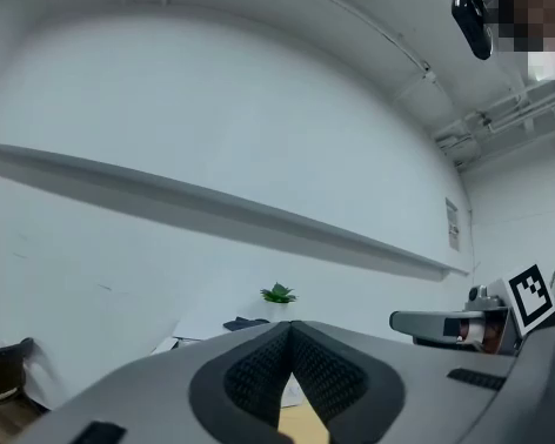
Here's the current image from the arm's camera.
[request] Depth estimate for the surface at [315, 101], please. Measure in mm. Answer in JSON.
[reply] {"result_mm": 1005}
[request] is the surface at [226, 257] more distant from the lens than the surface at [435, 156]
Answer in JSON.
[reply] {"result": false}
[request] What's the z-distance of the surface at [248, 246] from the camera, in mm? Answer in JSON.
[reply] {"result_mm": 842}
